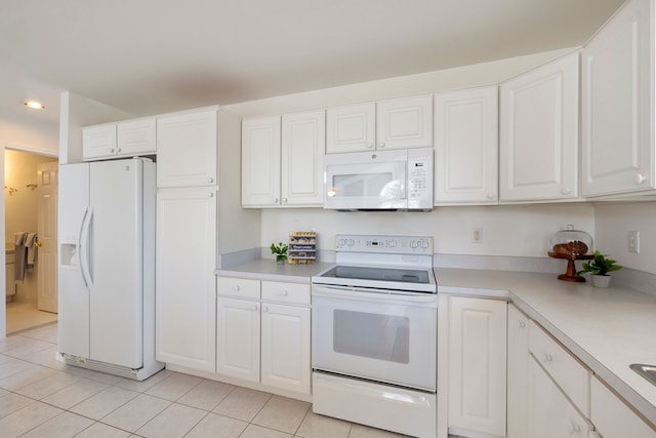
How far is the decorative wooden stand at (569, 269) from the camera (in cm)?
167.4
